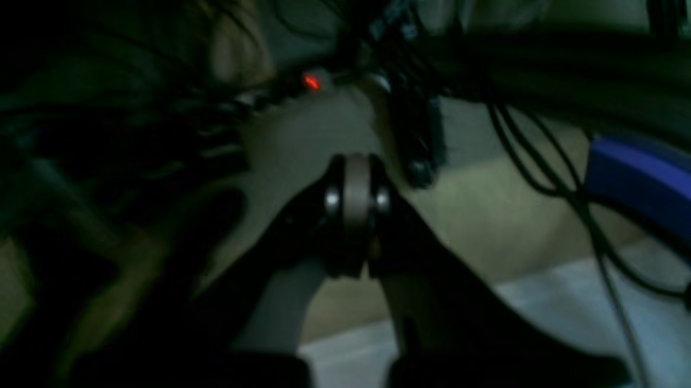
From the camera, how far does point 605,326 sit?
760 mm

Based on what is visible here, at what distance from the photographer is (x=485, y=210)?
63.4 centimetres

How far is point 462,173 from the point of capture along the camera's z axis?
0.585 metres

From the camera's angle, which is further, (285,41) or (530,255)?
(530,255)

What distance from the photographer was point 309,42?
1.471ft

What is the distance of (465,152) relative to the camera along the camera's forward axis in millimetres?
567

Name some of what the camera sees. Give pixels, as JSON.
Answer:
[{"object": "red indicator light", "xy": [311, 81]}]

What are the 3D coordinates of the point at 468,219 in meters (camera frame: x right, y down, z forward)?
(0.255, 0.048, 0.637)

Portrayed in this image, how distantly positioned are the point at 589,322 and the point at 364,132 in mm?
779

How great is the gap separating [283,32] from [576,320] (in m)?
0.948

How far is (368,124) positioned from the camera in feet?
1.727

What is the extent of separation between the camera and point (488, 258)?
69.5 cm

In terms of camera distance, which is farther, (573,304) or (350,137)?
(573,304)

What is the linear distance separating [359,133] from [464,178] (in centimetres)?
23.4

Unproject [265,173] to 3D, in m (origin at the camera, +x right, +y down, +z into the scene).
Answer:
(-0.160, -0.045, 0.547)

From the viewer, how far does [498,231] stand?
0.663m

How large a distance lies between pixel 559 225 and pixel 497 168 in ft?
0.794
